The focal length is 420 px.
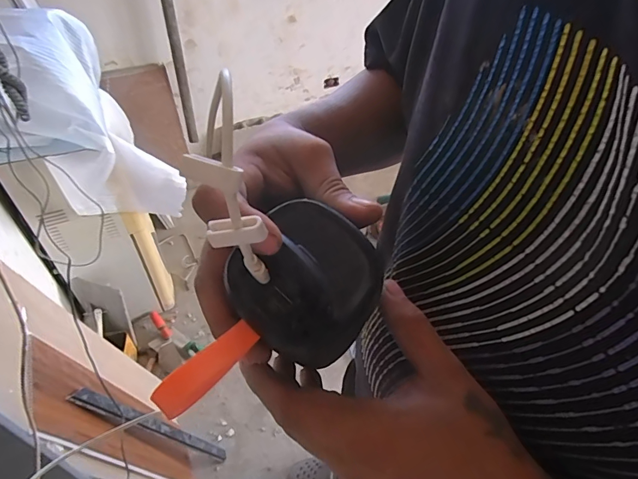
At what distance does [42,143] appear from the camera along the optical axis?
974 millimetres

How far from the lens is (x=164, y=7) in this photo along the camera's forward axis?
1.68 meters

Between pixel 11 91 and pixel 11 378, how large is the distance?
47.3 centimetres

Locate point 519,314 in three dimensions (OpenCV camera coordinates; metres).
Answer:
(0.110, 0.041, 0.229)

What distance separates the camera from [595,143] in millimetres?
184

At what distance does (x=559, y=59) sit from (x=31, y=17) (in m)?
1.24

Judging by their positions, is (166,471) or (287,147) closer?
(287,147)

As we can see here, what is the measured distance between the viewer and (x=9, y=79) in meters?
0.60

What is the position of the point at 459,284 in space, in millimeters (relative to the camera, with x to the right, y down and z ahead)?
(88, 28, 262)

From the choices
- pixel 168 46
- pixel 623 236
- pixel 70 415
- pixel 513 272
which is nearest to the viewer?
pixel 623 236

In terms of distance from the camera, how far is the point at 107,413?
89.5cm

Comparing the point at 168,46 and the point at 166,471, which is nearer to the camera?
the point at 166,471

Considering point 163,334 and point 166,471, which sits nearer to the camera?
point 166,471

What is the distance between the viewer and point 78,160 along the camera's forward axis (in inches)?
38.87

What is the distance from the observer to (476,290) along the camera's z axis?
0.25 m

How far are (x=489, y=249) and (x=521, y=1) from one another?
12.7 cm

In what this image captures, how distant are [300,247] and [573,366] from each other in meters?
0.15

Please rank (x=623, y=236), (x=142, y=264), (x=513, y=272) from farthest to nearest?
(x=142, y=264)
(x=513, y=272)
(x=623, y=236)

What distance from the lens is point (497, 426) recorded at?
0.725ft

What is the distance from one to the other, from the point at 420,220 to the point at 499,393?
114mm

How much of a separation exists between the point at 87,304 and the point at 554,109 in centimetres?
148.1

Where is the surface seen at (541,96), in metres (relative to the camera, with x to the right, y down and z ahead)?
(0.107, -0.069, 0.202)

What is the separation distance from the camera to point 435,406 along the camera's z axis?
21.9 centimetres
